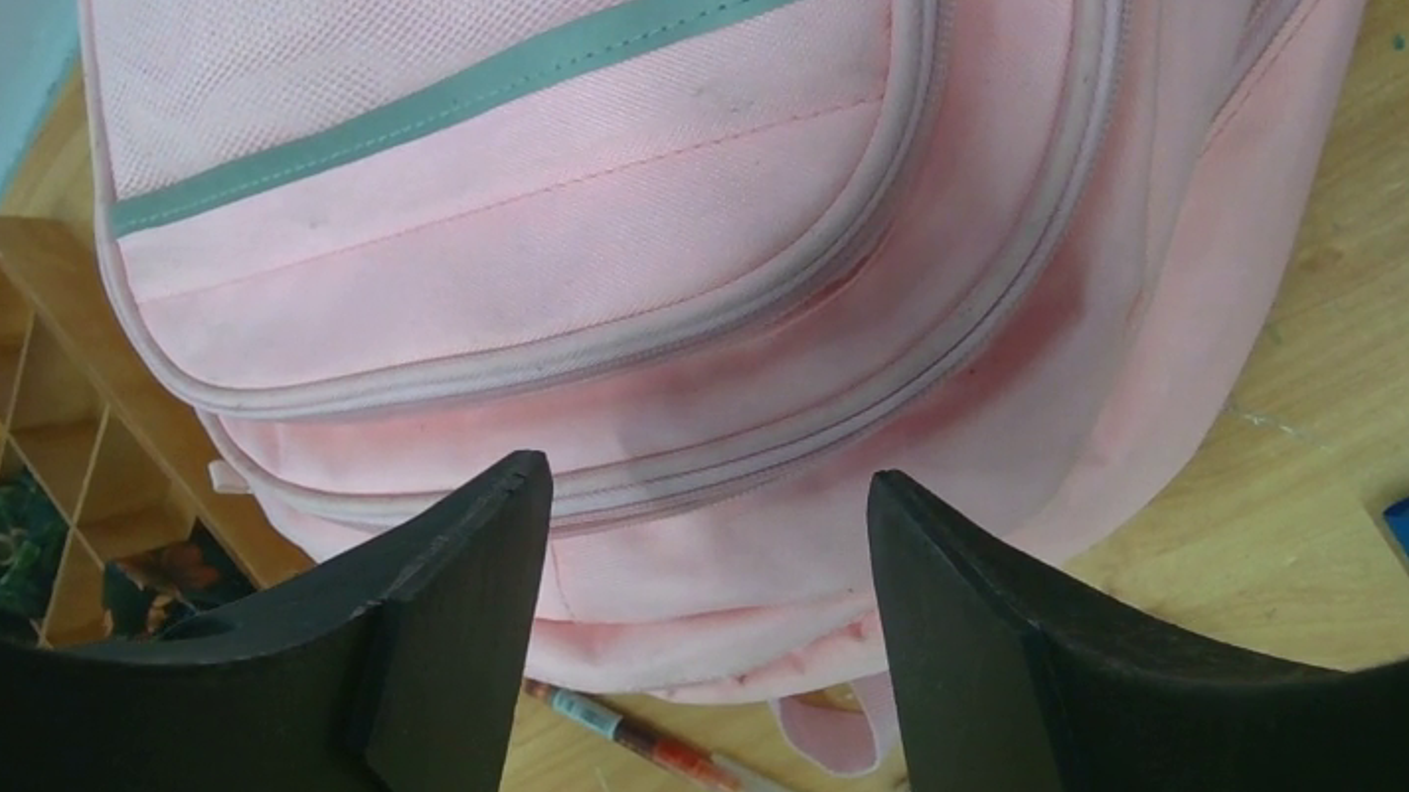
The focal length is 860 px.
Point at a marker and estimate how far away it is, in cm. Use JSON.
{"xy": [744, 791], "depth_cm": 30.3}
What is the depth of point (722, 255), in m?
0.14
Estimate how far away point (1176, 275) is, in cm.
18.1
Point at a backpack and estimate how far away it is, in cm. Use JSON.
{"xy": [747, 198], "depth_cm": 13.9}
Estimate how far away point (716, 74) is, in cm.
14.0
